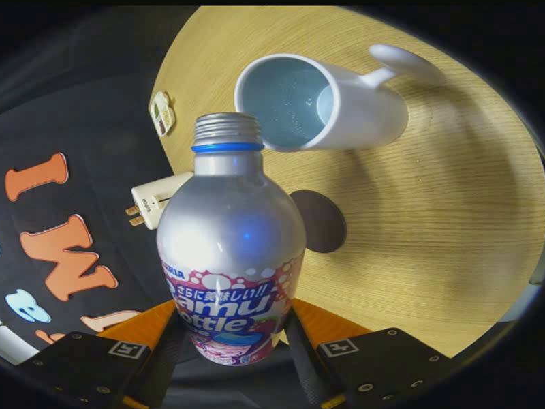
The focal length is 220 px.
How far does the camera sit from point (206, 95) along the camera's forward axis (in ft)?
0.951

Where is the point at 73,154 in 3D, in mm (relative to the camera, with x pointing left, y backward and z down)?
(535, -425, -183)

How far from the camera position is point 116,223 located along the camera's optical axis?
0.516 meters

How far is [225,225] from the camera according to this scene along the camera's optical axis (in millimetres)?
78

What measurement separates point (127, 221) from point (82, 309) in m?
0.382

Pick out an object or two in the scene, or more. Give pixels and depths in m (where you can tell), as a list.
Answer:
- wooden table (453, 228)
- white plug adapter (154, 201): 0.342 m
- silver bottle (229, 228): 0.077 m
- white mug (330, 103)
- dark round coaster (323, 222): 0.227 m

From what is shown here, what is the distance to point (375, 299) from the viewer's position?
206 millimetres

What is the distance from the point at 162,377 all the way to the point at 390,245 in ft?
0.649

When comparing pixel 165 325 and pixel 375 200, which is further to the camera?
pixel 375 200

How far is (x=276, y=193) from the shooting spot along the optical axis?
94 millimetres

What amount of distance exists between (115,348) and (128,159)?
2.045 feet

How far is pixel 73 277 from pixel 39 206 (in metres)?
0.268

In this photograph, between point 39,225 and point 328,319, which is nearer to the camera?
point 328,319

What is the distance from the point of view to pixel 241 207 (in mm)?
82

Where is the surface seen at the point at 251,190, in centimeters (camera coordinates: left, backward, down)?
(0.8, -8.8, -0.6)

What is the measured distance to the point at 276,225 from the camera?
0.281ft

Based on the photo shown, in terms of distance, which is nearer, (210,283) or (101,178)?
(210,283)

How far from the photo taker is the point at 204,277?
76 millimetres
